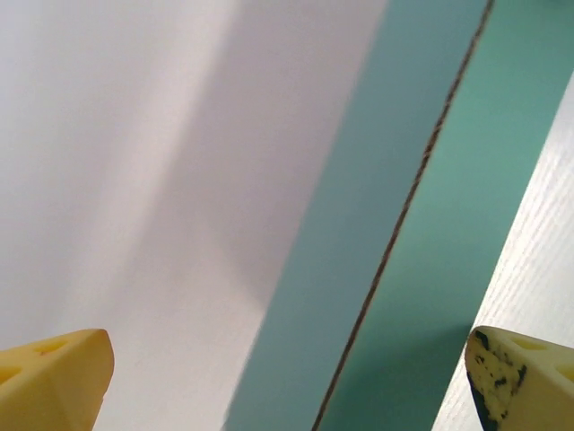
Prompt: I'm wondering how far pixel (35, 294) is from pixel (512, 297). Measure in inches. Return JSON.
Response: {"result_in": 11.0}

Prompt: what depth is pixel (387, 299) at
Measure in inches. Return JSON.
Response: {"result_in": 3.5}

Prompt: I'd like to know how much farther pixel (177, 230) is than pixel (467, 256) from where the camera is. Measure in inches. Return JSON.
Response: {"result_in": 4.6}

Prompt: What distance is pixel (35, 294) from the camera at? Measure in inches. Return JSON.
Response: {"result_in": 8.4}

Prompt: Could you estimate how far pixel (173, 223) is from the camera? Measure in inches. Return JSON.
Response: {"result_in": 8.1}

